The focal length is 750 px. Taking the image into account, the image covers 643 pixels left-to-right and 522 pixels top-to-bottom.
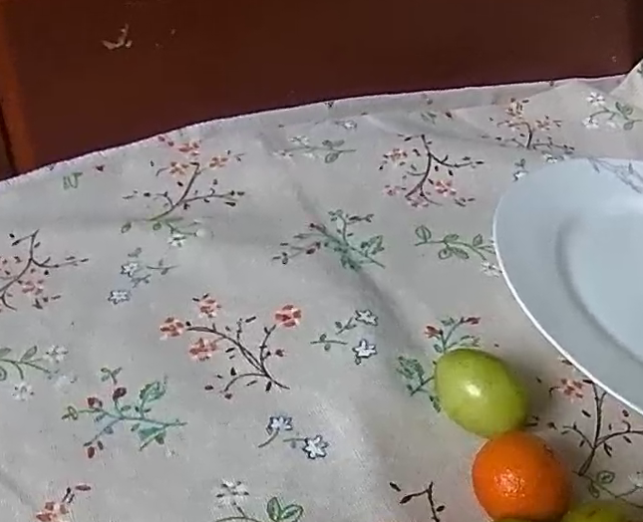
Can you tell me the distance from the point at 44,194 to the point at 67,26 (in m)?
0.086

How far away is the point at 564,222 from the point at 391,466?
0.171m

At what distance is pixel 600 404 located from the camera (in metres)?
0.266

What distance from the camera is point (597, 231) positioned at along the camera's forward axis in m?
0.350

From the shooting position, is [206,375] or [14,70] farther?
[14,70]

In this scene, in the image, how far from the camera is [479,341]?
288mm

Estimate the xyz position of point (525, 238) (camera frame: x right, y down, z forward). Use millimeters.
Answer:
(91, -13, 327)

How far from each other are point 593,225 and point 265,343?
0.588 ft

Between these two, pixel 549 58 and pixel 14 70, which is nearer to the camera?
pixel 14 70

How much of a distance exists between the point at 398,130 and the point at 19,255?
0.681ft

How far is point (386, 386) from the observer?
264 mm

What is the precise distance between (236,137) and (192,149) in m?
0.024

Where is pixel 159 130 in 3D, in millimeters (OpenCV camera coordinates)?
(-84, -72, 390)

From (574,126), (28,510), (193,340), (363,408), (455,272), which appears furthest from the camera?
(574,126)

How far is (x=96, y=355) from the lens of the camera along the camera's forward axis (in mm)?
275

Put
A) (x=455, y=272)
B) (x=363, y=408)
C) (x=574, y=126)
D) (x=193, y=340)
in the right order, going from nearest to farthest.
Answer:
(x=363, y=408) → (x=193, y=340) → (x=455, y=272) → (x=574, y=126)

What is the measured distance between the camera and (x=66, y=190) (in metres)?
0.358

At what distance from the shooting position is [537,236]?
13.06 inches

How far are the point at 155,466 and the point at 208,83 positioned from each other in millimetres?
224

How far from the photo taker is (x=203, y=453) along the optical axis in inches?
9.40

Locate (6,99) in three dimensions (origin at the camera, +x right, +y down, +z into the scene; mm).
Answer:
(-154, -89, 350)

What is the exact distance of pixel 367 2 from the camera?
0.392 metres

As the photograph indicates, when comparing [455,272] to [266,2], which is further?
[266,2]
